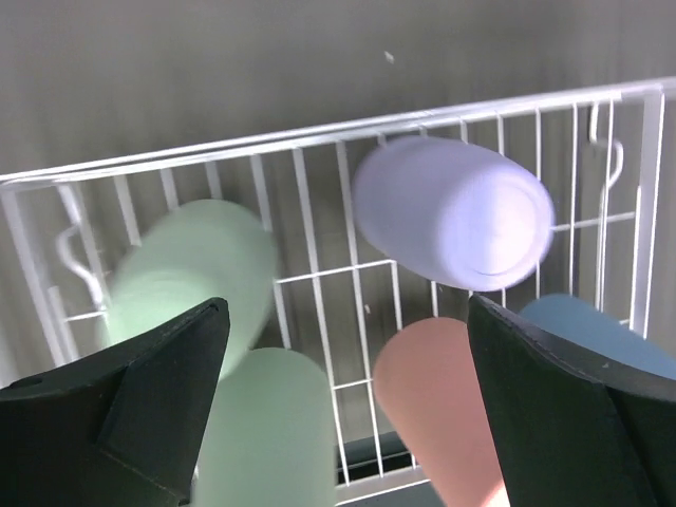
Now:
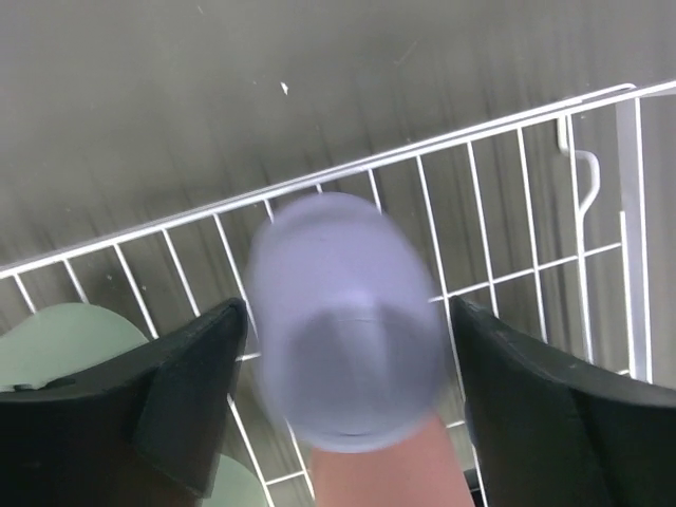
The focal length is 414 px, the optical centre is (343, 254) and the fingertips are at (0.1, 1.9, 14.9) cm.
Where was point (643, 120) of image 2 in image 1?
[665, 120]
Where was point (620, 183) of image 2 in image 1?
[640, 167]
